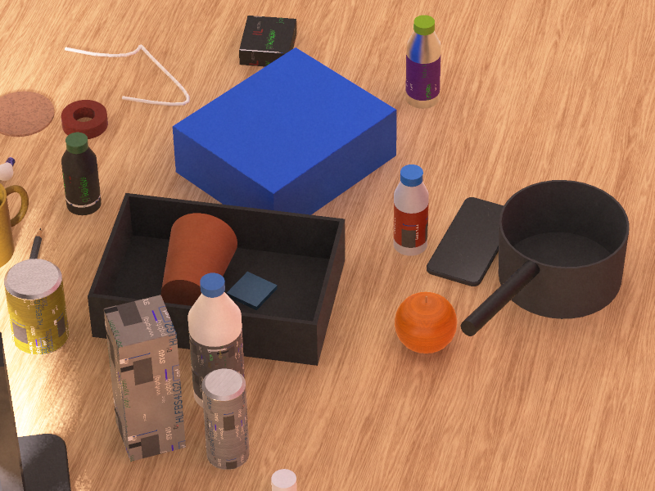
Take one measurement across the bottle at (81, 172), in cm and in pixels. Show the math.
True span ≈ 4.7 cm
Edges: (63, 175), (97, 171)
Span in pixels = √((97 - 63)² + (175 - 171)²) = 34 px
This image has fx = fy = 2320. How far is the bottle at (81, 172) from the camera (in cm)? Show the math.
Depth = focal length · true span / span in pixels = 2320 · 4.7 / 34 = 320.7 cm
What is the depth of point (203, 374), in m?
2.890
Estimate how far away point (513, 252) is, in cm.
300.5
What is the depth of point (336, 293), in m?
3.083
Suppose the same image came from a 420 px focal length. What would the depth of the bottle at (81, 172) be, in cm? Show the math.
Depth = focal length · true span / span in pixels = 420 · 4.7 / 34 = 58.1 cm
